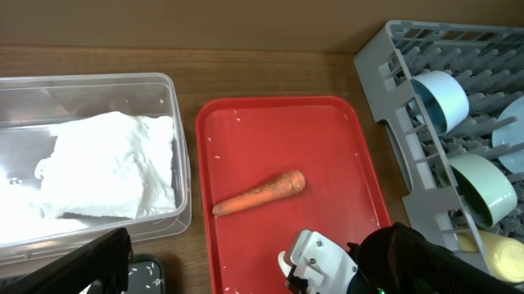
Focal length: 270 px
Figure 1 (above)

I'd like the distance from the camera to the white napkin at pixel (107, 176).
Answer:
About 32.5 centimetres
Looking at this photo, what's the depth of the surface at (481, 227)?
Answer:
About 41.0 centimetres
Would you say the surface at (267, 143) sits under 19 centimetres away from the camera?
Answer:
No
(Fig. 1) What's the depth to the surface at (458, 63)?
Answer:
About 59.2 centimetres
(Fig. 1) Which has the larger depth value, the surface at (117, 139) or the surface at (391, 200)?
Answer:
The surface at (391, 200)
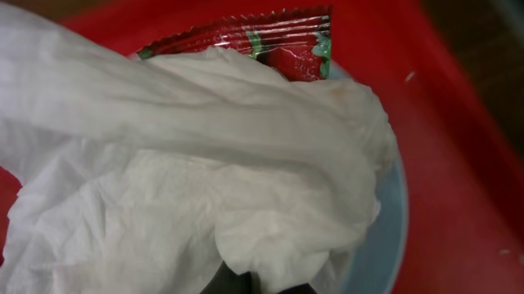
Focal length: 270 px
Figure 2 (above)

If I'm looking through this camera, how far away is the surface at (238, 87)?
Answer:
About 15.9 centimetres
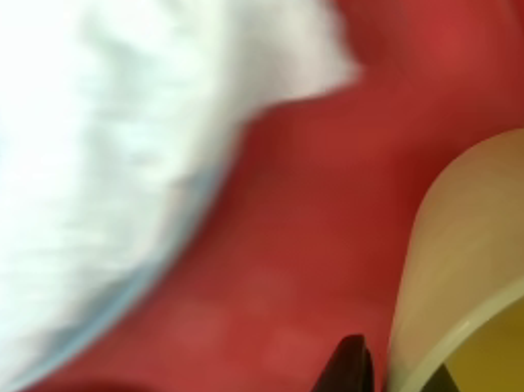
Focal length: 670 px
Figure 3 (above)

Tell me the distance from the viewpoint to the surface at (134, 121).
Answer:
About 11.6 centimetres
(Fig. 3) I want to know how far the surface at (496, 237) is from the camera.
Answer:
About 8.4 centimetres
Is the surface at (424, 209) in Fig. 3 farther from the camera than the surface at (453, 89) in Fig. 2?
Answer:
No
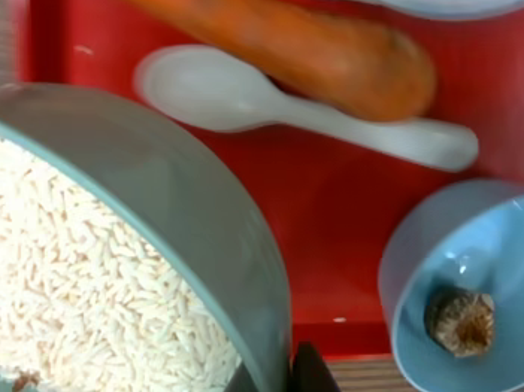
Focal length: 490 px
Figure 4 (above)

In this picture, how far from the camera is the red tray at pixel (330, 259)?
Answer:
About 25.3 centimetres
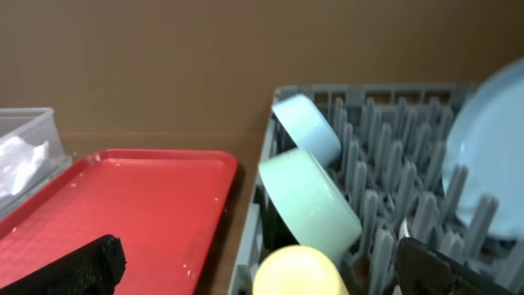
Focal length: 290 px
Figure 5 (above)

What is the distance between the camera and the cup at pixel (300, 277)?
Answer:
About 18.6 centimetres
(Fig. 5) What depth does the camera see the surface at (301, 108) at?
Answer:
About 38.2 centimetres
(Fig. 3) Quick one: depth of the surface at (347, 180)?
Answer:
About 15.9 centimetres
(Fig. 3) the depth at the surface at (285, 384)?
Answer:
About 16.8 centimetres
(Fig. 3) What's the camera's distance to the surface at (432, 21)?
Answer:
About 15.3 centimetres
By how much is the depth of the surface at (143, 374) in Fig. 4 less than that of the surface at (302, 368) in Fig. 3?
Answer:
4.2 centimetres
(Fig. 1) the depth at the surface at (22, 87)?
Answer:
About 30.6 centimetres
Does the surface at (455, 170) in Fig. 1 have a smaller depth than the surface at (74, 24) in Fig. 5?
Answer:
Yes
